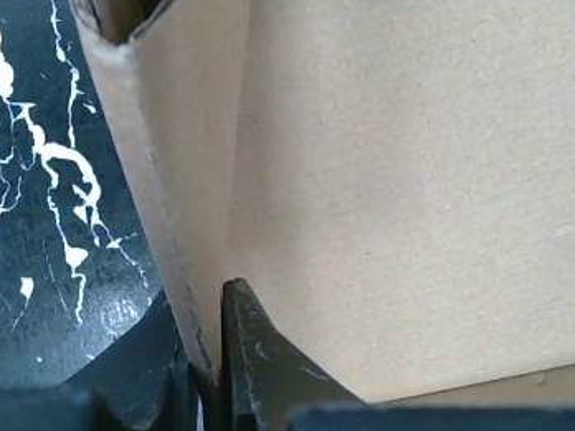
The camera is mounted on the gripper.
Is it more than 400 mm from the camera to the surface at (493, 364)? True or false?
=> false
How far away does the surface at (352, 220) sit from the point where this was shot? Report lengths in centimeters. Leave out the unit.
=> 17.9
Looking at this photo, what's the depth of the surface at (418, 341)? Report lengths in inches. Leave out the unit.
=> 7.9
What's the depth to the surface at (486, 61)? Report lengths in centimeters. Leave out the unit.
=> 16.4
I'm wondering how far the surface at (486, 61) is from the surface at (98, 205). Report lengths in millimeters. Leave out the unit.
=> 135
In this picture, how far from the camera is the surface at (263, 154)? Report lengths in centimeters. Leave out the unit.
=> 16.7
